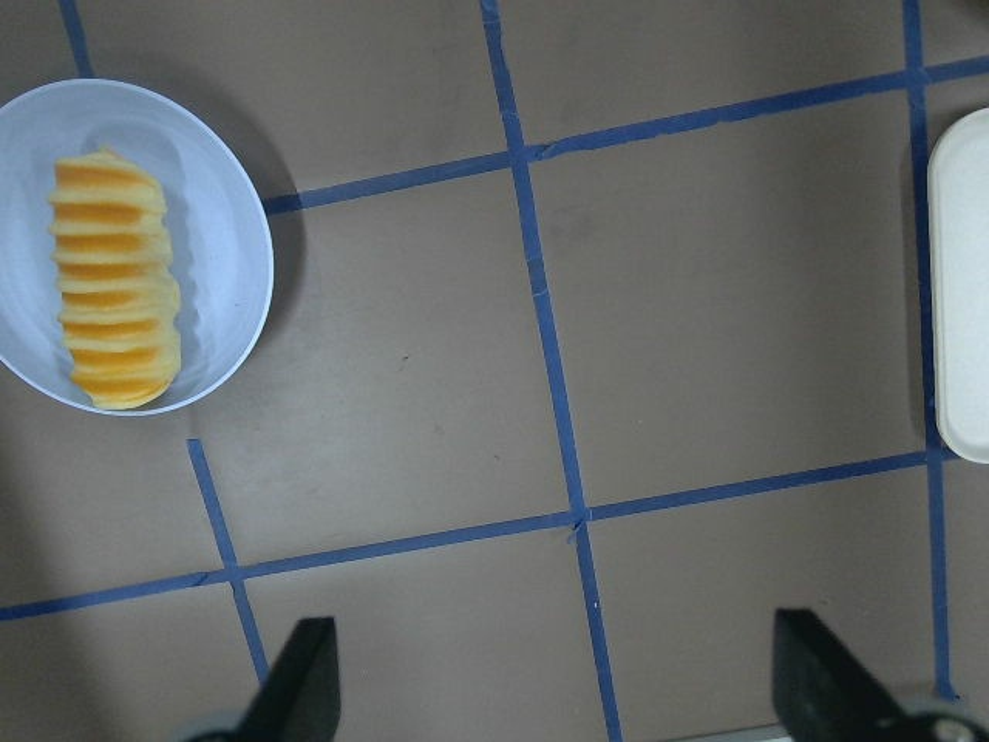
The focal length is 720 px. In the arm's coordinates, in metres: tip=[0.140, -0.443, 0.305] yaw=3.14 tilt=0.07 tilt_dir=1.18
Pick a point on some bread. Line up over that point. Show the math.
Bread: pixel (118, 286)
Where the gripper would land: (529, 376)
Offset right in the picture ~ -0.236 m
Offset up in the picture ~ 0.068 m
Picture right, in the arm's axes = (cos(yaw), sin(yaw)) = (cos(3.14), sin(3.14)) = (-1.000, 0.002)
Picture up, in the arm's axes = (-sin(yaw), cos(yaw)) = (-0.002, -1.000)
Move = offset right * picture right + offset up * picture up = -0.236 * (-1.000, 0.002) + 0.068 * (-0.002, -1.000) = (0.236, -0.068) m
Target = tip + move = (0.140, -0.443) + (0.236, -0.068) = (0.376, -0.511) m
Length of the move = sqrt(0.236**2 + (-0.068)**2) = 0.246 m
Lined up to begin with (within 0.02 m)? 0.246 >= 0.02, so no
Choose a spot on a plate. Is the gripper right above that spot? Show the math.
Plate: pixel (73, 116)
Where the gripper would land: (529, 376)
Offset right in the picture ~ -0.267 m
Offset up in the picture ~ 0.168 m
Picture right, in the arm's axes = (cos(yaw), sin(yaw)) = (cos(3.14), sin(3.14)) = (-1.000, 0.002)
Picture up, in the arm's axes = (-sin(yaw), cos(yaw)) = (-0.002, -1.000)
Move = offset right * picture right + offset up * picture up = -0.267 * (-1.000, 0.002) + 0.168 * (-0.002, -1.000) = (0.267, -0.169) m
Target = tip + move = (0.140, -0.443) + (0.267, -0.169) = (0.407, -0.612) m
Length of the move = sqrt(0.267**2 + (-0.169)**2) = 0.316 m
Lined up (within 0.02 m)? 0.316 >= 0.02, so no
